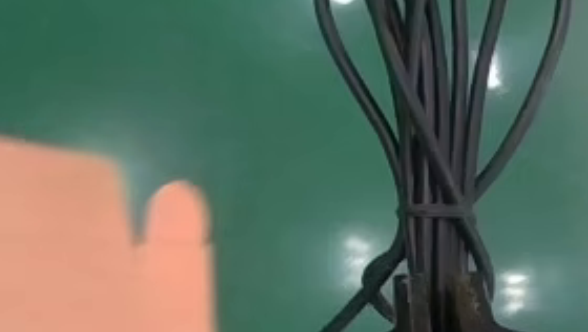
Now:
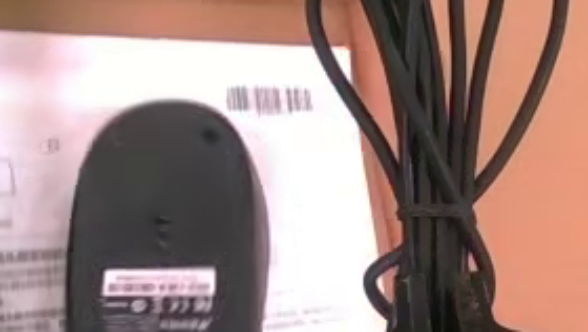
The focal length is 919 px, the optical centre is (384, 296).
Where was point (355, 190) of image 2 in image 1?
out of view
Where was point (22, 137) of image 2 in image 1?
out of view
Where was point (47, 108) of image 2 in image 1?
out of view
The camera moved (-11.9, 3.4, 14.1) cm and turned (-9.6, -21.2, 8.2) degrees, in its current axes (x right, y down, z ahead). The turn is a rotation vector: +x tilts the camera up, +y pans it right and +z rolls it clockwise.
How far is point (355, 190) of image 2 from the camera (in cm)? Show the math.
Same point in image 1: out of view, so can't triangulate
Depth ≈ 36.0 cm
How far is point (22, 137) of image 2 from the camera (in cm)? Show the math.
Same point in image 1: out of view, so can't triangulate
Depth ≈ 29.6 cm
